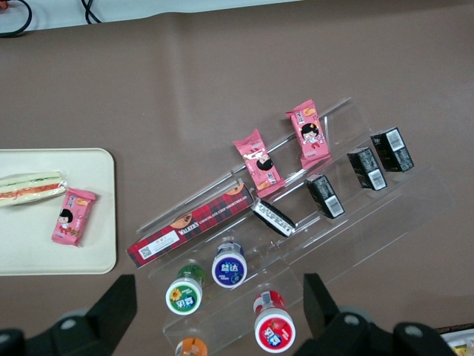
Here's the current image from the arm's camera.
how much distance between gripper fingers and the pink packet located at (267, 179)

about 39.9 cm

